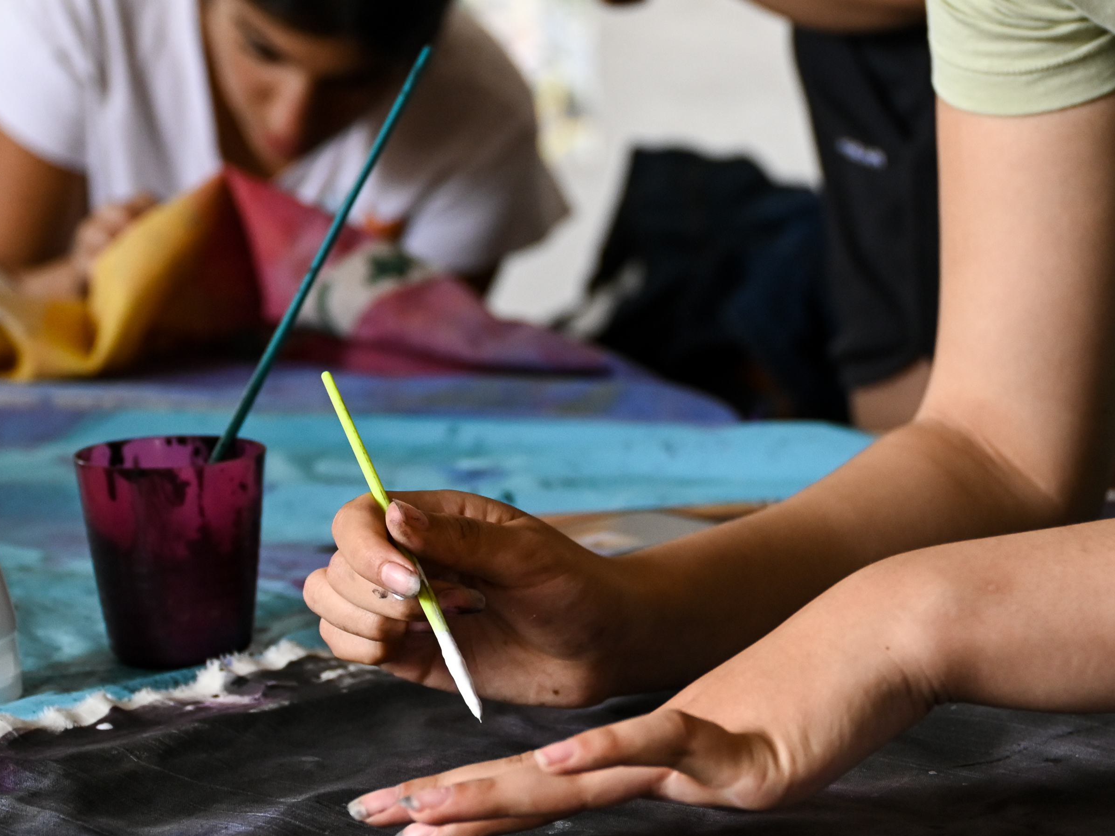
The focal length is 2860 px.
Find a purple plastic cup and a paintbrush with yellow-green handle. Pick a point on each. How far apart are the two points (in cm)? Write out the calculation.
Purple plastic cup: at (174, 546), depth ≈ 109.6 cm
Paintbrush with yellow-green handle: at (415, 565), depth ≈ 95.7 cm
Offset in the image plane ≈ 11.7 cm
Depth offset = 109.6 − 95.7 = 13.9 cm
Distance = √(offset in the image plane² + depth offset²) = √(11.7² + 13.9²) = 18.2 cm
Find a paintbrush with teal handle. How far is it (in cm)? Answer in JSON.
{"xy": [317, 264], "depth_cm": 105.1}
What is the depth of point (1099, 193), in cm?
114.3
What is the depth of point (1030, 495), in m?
1.167
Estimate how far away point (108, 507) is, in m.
1.095
